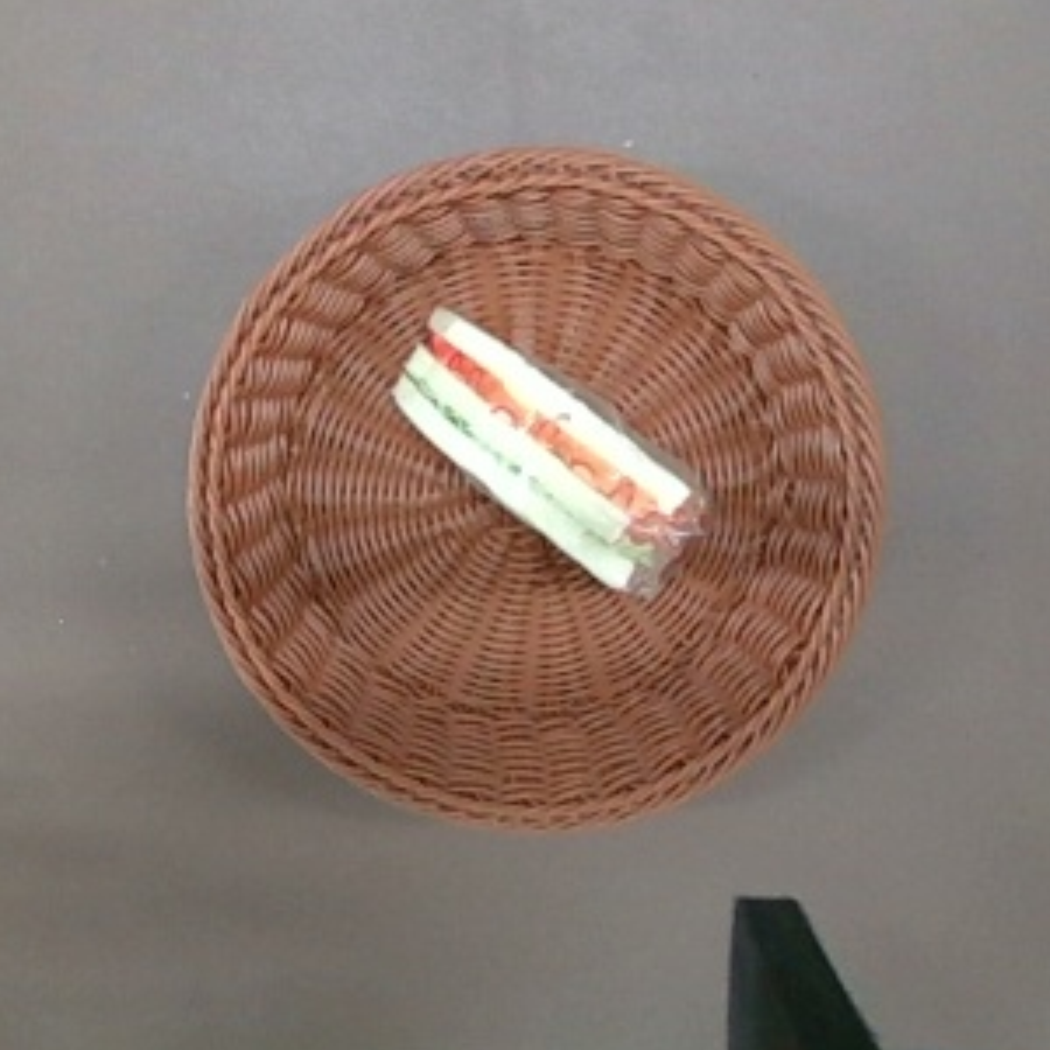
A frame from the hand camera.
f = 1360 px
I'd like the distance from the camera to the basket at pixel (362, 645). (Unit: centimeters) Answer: Close to 62.8 centimeters.
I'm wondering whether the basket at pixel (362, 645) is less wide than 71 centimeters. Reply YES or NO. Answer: YES
